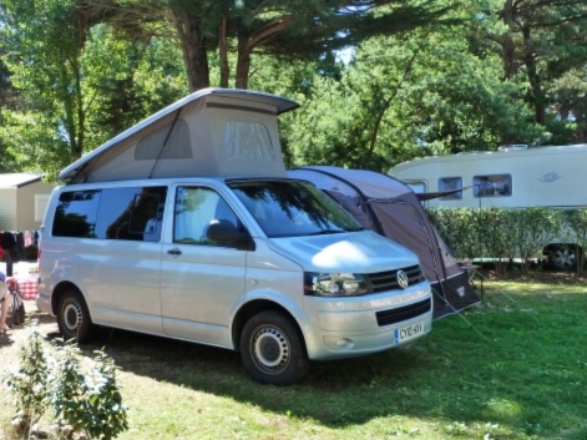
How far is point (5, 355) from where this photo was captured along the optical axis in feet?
21.7

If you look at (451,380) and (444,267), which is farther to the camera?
(444,267)

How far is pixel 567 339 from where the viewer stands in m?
7.18

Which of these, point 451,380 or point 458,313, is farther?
point 458,313

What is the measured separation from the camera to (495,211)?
12763mm

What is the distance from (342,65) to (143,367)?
41.4 ft

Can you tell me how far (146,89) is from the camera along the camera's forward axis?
18.9m

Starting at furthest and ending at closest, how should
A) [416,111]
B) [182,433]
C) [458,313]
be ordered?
[416,111] > [458,313] > [182,433]

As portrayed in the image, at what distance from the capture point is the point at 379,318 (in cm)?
512

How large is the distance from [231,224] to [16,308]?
4.43m

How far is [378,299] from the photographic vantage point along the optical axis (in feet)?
16.8

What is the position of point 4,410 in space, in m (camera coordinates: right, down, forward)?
(-2.23, 1.47, 4.70)

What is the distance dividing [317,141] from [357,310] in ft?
50.6

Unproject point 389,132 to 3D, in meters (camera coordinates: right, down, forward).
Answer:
(3.06, -2.80, 19.88)

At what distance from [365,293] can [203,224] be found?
5.54 ft

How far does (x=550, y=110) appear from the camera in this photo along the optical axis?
27.6m

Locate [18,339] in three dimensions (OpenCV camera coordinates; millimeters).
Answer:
(-3382, 1470, 7465)

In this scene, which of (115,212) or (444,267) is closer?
(115,212)

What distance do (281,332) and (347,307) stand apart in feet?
2.13

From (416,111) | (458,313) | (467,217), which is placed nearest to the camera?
(458,313)

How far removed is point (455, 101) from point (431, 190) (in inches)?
167

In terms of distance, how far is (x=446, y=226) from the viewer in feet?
43.2

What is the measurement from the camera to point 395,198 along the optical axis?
8517mm
